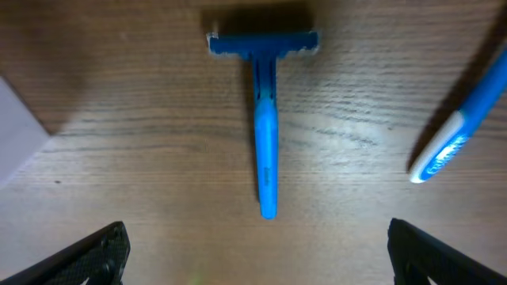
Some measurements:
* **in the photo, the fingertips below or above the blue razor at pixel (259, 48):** Below
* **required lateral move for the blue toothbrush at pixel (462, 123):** Right
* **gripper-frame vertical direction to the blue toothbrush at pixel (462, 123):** Up
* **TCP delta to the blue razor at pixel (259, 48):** Right 0.00 meters, up 0.06 meters, forward 0.03 meters
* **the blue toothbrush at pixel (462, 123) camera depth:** 0.11 meters
